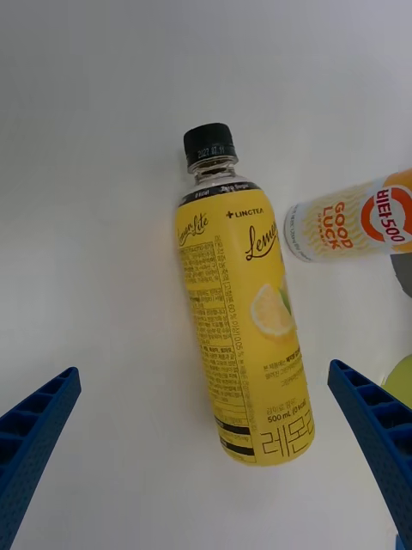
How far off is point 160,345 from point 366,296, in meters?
0.218
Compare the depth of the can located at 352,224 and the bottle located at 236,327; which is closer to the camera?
bottle
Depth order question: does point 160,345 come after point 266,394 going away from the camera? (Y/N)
Y
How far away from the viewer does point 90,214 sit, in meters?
0.208
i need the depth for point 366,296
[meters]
0.332
